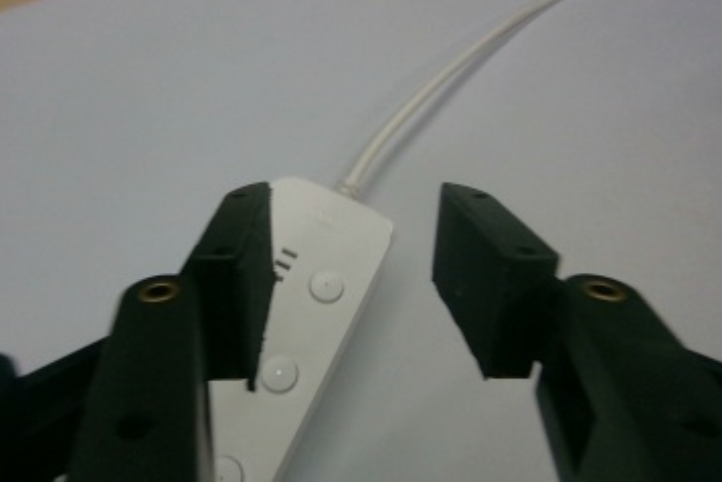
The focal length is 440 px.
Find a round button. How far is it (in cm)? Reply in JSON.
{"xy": [280, 375], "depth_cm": 17.6}
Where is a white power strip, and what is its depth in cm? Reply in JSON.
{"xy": [330, 231], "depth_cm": 20.8}
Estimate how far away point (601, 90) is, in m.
0.298
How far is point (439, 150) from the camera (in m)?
0.272
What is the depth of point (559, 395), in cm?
7.3
